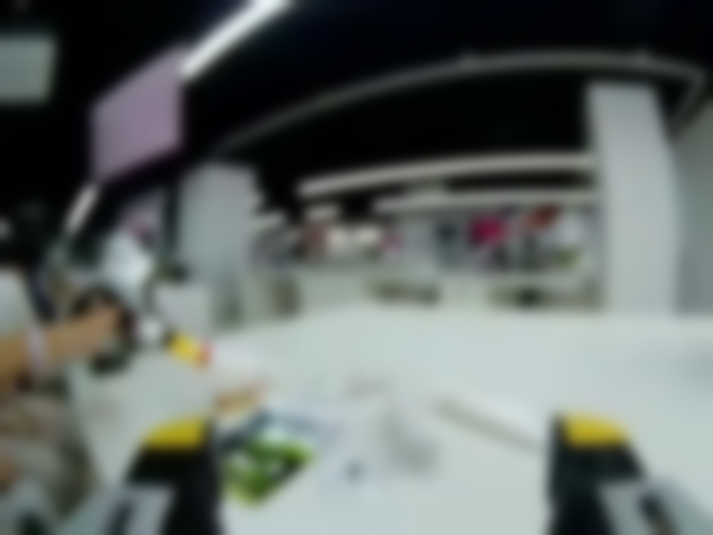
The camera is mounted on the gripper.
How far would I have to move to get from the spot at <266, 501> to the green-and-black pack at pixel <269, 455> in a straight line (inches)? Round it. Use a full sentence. From the spot at <266, 501> to the green-and-black pack at pixel <269, 455> it is 3 inches.
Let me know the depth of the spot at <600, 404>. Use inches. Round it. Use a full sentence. The depth of the spot at <600, 404> is 12 inches.
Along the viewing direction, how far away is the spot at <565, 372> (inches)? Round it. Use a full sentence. Seen from the camera, the spot at <565, 372> lies at a depth of 17 inches.
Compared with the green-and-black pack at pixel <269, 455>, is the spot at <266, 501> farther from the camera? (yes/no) no
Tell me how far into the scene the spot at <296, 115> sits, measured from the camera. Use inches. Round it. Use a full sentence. The spot at <296, 115> sits 133 inches from the camera.
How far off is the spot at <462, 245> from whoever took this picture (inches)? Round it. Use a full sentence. The camera is separated from the spot at <462, 245> by 197 inches.
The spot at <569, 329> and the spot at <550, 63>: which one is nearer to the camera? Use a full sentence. Looking at the spot at <569, 329> and the spot at <550, 63>, the camera sits closer to the spot at <569, 329>.
